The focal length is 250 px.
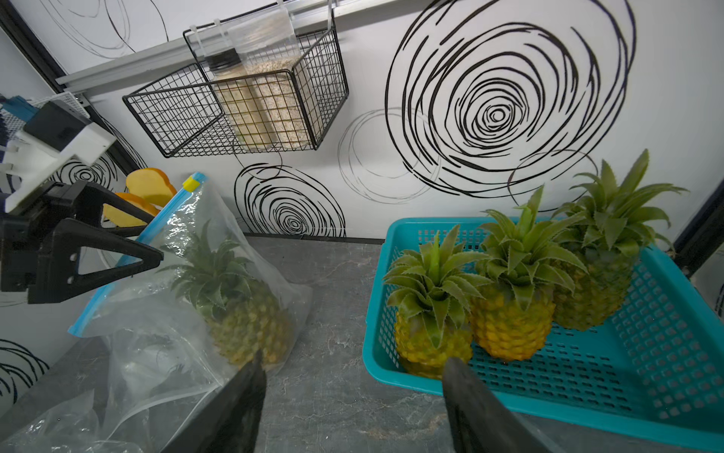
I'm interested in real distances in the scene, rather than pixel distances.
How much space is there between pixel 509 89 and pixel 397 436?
1.548 ft

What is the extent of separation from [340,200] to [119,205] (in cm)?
38.4

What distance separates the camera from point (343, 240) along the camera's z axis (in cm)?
63.4

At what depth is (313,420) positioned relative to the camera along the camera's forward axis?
1.180 ft

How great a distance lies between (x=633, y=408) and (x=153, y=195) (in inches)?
33.58

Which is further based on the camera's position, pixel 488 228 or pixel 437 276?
pixel 488 228

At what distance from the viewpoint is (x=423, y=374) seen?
312mm

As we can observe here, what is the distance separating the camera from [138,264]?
0.835ft

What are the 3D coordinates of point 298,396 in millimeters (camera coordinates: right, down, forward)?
(-87, 245, 387)

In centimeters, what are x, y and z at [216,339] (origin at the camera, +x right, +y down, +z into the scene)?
(-19.7, 15.2, 36.0)

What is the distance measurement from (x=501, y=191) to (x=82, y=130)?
563 millimetres

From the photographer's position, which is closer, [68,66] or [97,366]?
[97,366]

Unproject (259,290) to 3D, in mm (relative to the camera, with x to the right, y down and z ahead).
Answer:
(-136, 87, 360)

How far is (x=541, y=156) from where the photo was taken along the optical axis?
1.341ft

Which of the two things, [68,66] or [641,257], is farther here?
[68,66]

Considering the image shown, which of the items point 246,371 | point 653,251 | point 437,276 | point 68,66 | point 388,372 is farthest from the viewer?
point 68,66

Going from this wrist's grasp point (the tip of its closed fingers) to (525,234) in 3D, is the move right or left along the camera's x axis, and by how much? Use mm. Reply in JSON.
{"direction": "right", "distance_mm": 174}

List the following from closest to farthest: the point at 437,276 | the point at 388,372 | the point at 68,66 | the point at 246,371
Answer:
the point at 246,371 → the point at 437,276 → the point at 388,372 → the point at 68,66

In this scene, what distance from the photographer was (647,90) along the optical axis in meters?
0.322

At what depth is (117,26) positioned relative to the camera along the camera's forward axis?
1.532 feet

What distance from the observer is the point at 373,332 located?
32.3 cm

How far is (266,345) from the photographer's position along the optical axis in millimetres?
378

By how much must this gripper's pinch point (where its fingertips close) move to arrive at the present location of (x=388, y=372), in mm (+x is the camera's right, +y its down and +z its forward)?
(37, 104, 188)

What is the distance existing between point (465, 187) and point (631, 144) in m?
0.227

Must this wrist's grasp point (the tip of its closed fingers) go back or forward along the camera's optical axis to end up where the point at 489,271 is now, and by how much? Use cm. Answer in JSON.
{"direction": "forward", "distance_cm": 17.7}

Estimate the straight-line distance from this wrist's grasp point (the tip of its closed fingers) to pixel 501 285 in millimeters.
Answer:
253

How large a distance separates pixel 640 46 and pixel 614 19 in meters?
0.046
